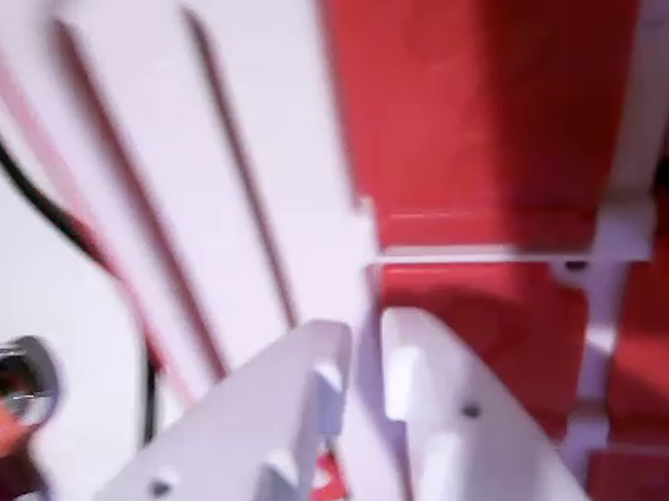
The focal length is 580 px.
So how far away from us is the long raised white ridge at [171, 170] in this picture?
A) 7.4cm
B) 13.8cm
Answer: A) 7.4cm
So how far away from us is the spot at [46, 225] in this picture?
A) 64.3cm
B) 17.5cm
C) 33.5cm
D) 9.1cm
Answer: B) 17.5cm
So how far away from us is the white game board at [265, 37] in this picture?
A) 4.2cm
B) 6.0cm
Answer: B) 6.0cm
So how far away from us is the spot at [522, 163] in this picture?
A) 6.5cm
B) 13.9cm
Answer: A) 6.5cm
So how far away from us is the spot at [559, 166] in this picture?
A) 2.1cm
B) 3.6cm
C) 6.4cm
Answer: C) 6.4cm
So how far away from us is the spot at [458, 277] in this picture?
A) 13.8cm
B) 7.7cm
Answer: B) 7.7cm
